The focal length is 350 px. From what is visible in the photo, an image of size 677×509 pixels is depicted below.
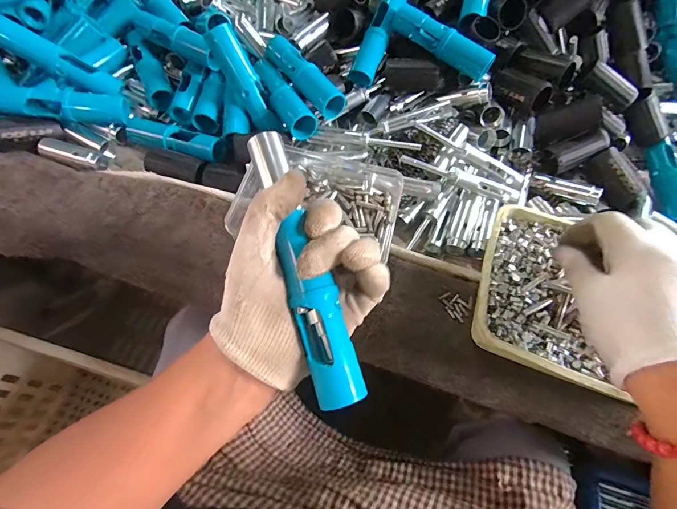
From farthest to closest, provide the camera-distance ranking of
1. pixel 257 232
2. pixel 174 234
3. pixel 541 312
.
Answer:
pixel 174 234 > pixel 541 312 > pixel 257 232

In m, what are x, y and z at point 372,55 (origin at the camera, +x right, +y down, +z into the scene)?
(0.040, -0.233, 0.413)

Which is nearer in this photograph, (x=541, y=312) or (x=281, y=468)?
(x=541, y=312)

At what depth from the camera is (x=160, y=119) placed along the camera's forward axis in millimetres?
428

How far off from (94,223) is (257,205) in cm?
25.7

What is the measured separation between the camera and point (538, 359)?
273 millimetres

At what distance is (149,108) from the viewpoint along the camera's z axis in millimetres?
431

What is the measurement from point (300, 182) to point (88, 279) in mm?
1076

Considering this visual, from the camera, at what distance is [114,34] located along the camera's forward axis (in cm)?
45.1

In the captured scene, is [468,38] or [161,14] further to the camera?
[161,14]

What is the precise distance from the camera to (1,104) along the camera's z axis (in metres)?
0.37

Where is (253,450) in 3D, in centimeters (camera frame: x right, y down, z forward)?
(-10.6, 24.3, 43.8)

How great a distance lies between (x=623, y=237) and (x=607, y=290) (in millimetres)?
35

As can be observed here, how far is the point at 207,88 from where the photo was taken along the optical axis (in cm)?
41.3

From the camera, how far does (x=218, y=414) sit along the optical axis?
21.6 centimetres

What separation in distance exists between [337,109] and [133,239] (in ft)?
0.82

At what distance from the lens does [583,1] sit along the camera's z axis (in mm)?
423

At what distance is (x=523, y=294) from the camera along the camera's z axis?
29.7 cm

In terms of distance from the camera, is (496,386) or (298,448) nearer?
(496,386)

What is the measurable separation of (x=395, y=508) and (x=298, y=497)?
10.3cm

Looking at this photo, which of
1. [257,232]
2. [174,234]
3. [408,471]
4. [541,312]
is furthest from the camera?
[408,471]

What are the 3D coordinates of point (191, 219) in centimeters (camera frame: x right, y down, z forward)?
(-15.1, -3.5, 36.1)

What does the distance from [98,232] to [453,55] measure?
425mm
